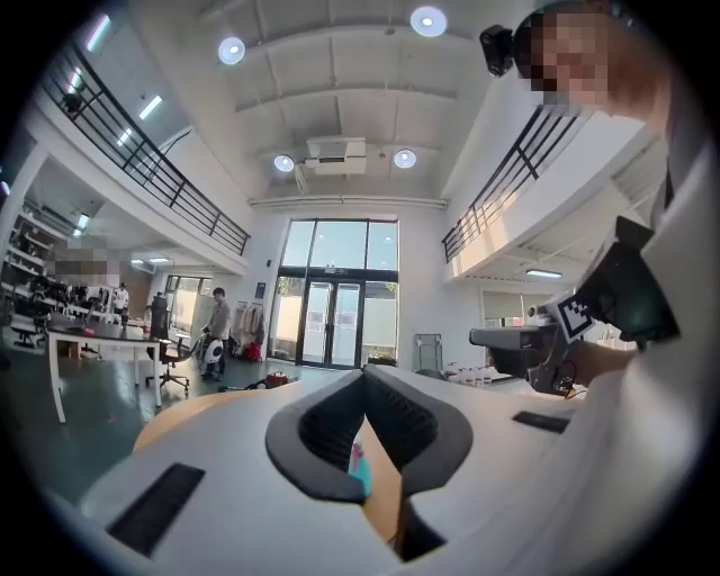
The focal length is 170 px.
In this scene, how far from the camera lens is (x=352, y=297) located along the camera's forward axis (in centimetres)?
423.6

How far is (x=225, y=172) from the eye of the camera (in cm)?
315.6

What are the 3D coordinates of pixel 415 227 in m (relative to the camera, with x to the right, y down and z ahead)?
(1.470, -1.583, 4.381)

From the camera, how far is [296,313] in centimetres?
422.0

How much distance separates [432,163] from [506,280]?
3.852 meters

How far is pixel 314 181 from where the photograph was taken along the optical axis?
4.703 m

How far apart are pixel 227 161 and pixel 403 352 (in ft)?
20.655

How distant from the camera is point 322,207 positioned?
4.695 m

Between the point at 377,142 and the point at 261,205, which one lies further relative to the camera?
the point at 261,205

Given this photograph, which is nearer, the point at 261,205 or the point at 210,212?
the point at 210,212

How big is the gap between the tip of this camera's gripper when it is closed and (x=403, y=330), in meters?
3.892

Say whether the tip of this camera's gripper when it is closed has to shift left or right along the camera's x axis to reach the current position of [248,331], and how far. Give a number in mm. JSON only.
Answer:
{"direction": "left", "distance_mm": 2653}

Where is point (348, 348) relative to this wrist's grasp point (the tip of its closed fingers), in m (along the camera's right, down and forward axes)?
(-0.330, 1.447, 3.825)

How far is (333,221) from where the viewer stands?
4815 millimetres

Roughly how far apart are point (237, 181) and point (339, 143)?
2.910m

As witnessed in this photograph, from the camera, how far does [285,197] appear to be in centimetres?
428.2

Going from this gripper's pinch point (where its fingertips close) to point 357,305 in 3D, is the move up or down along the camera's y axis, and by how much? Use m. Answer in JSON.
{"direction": "down", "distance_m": 0.433}

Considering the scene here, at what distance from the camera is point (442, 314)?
377.8 cm

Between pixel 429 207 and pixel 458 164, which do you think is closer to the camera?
pixel 458 164

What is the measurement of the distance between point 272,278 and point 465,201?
503.7cm

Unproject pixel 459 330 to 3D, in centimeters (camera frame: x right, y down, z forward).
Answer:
(233.0, 105.9, 366.1)

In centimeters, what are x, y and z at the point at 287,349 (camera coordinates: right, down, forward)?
(-190.2, 163.3, 401.5)

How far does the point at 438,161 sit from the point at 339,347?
5543mm

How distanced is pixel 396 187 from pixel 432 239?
6.219 feet

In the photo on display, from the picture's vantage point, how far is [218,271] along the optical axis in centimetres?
419.4
